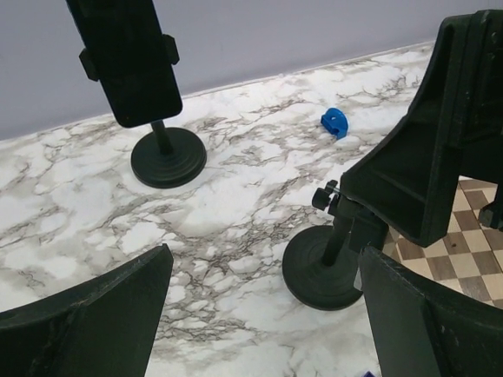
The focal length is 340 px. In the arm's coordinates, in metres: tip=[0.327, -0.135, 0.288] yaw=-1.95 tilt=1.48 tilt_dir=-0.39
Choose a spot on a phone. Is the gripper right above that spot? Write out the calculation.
Phone: pixel (127, 54)
Spot straight below the gripper: (265, 369)
Error right in the image ≈ -0.137 m
Error up in the image ≈ 0.240 m
Image right, in the arm's axes = (cos(yaw), sin(yaw)) = (cos(-1.95), sin(-1.95)) = (-0.370, -0.929)
Image up, in the arm's axes = (-sin(yaw), cos(yaw)) = (0.929, -0.370)
Move = error right × image right + error up × image up = -0.137 × (-0.370, -0.929) + 0.240 × (0.929, -0.370) = (0.274, 0.038) m
Goal = tip + move = (0.327, -0.135) + (0.274, 0.038) = (0.601, -0.097) m
Distance to move = √(0.274² + 0.038²) = 0.277 m
Lined up (within 0.02 m)? 0.277 ≥ 0.02, so no
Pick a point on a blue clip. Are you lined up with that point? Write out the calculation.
Blue clip: pixel (334, 121)
Spot straight below the gripper: (265, 369)
Error right in the image ≈ 0.104 m
Error up in the image ≈ 0.365 m
Image right, in the arm's axes = (cos(yaw), sin(yaw)) = (cos(-1.95), sin(-1.95)) = (-0.370, -0.929)
Image up, in the arm's axes = (-sin(yaw), cos(yaw)) = (0.929, -0.370)
Move = error right × image right + error up × image up = 0.104 × (-0.370, -0.929) + 0.365 × (0.929, -0.370) = (0.301, -0.232) m
Goal = tip + move = (0.327, -0.135) + (0.301, -0.232) = (0.628, -0.367) m
Distance to move = √(0.301² + (-0.232)²) = 0.380 m
Lined up (within 0.02 m)? 0.380 ≥ 0.02, so no
